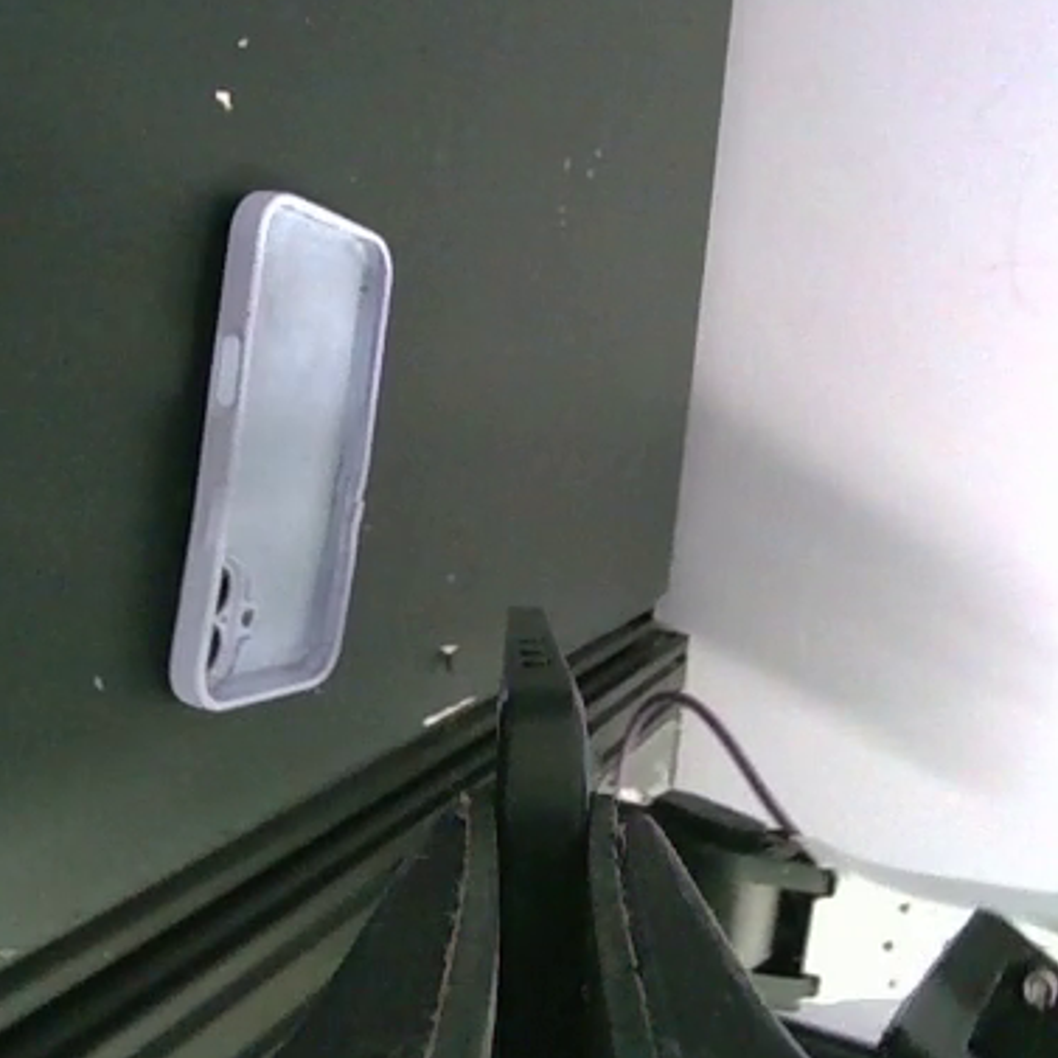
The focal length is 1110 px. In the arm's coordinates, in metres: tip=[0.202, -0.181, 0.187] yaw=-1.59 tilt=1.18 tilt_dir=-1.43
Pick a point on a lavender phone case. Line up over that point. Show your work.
Lavender phone case: at (284, 450)
Going straight down, the gripper lands at: (540, 868)
Offset right in the picture ≈ 0.199 m (as if seen from straight overhead; perspective puts the point's pixel left of the landing spot)
Offset up in the picture ≈ -0.030 m (as if seen from straight overhead; perspective puts the point's pixel above the landing spot)
Picture right, in the arm's axes = (cos(yaw), sin(yaw)) = (cos(-1.59), sin(-1.59)) = (-0.019, -1.000)
Picture up, in the arm's axes = (-sin(yaw), cos(yaw)) = (1.000, -0.019)
Move = offset right × picture right + offset up × picture up = 0.199 × (-0.019, -1.000) + (-0.030) × (1.000, -0.019) = (-0.034, -0.198) m
Goal = tip + move = (0.202, -0.181) + (-0.034, -0.198) = (0.168, -0.379) m
Length of the move = √((-0.034)² + (-0.198)²) = 0.201 m
Lined up before moving (within 0.02 m)? 0.201 ≥ 0.02, so no
